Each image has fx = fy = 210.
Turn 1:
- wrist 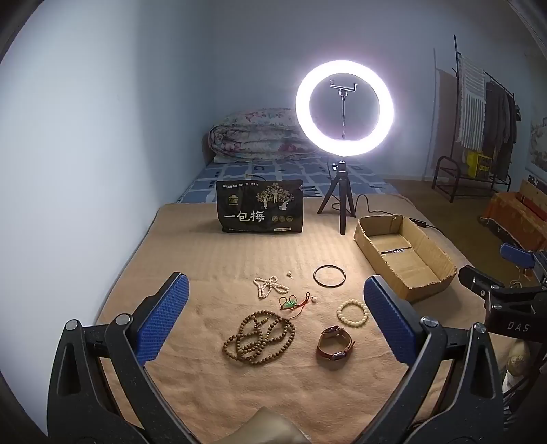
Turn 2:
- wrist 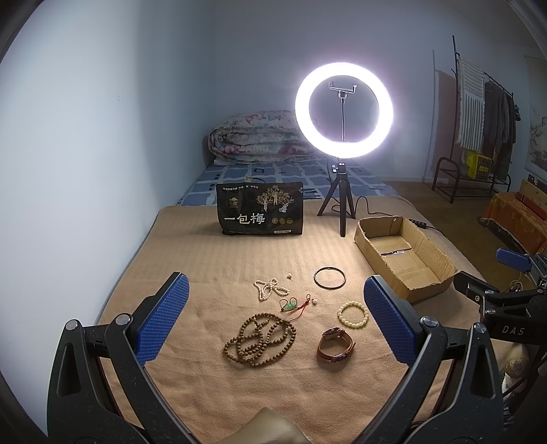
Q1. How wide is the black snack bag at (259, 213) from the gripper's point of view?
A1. The black snack bag at (259, 213) is approximately 14.1 centimetres in width.

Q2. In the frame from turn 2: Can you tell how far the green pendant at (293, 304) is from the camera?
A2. From where the picture was taken, the green pendant at (293, 304) is about 37.4 centimetres away.

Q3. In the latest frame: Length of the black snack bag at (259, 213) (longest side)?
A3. At full length, the black snack bag at (259, 213) measures close to 23.5 centimetres.

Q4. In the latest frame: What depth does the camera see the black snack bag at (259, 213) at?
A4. Seen from the camera, the black snack bag at (259, 213) lies at a depth of 56.8 centimetres.

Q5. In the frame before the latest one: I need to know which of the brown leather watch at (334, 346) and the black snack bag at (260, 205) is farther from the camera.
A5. For the brown leather watch at (334, 346) versus the black snack bag at (260, 205), the deeper object is the black snack bag.

